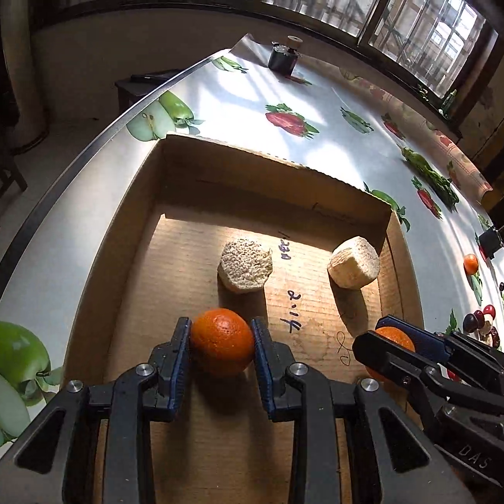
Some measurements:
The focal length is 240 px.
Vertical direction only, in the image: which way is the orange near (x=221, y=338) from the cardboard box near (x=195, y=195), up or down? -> down
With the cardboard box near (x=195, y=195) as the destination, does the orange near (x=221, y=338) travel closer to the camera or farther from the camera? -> farther
